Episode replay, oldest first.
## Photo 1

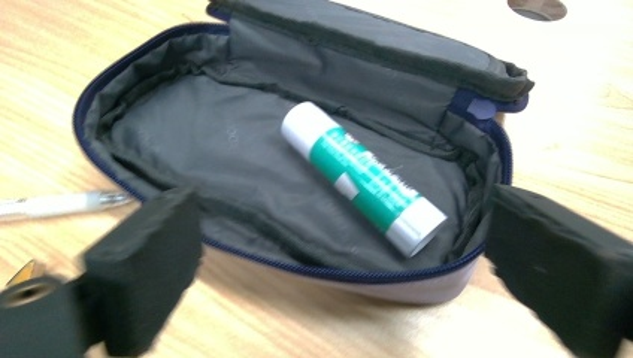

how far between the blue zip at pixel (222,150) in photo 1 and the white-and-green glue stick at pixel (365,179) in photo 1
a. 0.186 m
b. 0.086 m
b
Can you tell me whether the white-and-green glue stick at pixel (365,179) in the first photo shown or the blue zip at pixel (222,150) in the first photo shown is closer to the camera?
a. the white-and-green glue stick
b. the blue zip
a
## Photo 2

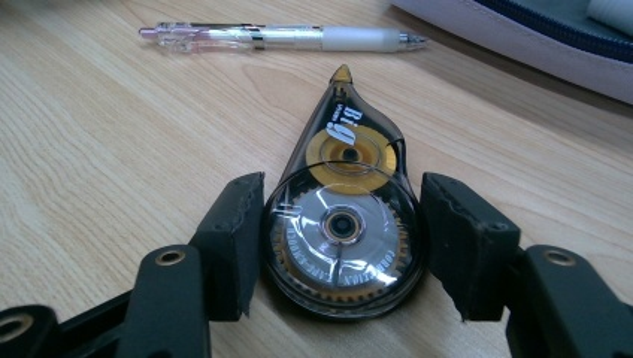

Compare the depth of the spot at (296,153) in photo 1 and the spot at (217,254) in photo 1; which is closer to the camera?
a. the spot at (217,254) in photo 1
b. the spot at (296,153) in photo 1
a
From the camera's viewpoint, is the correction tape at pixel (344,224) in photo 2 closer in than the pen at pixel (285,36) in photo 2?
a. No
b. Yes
b
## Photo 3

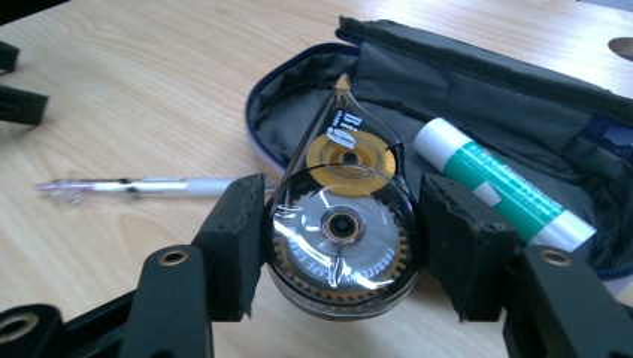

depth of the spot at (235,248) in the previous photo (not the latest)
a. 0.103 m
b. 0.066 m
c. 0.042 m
b
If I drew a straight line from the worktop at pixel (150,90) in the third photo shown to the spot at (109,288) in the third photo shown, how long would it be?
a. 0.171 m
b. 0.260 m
a
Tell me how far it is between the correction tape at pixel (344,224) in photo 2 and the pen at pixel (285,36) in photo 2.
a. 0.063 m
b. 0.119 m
b
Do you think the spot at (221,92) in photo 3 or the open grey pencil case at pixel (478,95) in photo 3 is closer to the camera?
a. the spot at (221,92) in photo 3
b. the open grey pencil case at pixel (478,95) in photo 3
b
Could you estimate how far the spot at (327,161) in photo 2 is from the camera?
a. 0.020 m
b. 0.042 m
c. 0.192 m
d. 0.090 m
d
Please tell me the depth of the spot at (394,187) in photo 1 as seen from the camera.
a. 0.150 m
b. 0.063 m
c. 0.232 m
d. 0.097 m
a
